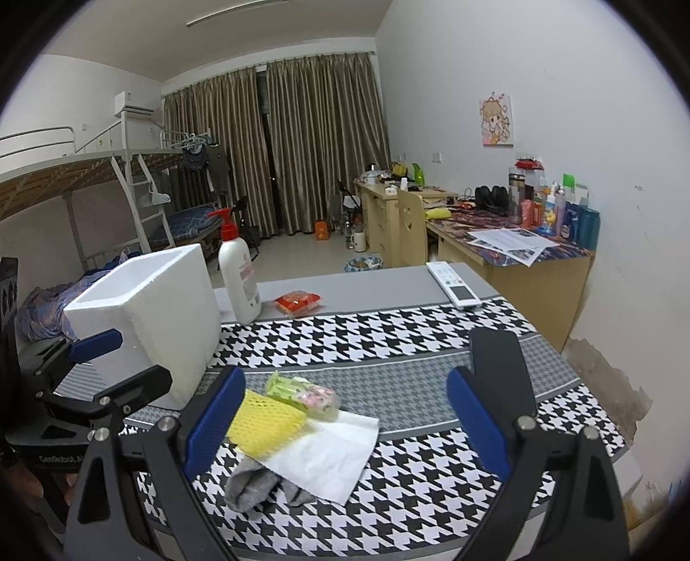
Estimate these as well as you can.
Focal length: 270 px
So how far away from us is the surface at (387, 261) in this picture?
A. 363.5 cm
B. 205.8 cm
B.
depth of the surface at (235, 171)
A. 218.4 cm
B. 93.2 cm
C. 142.7 cm
D. 334.2 cm
D.
How much distance separates the camera from the surface at (195, 294)?
A. 21.5 cm
B. 32.7 cm
B.
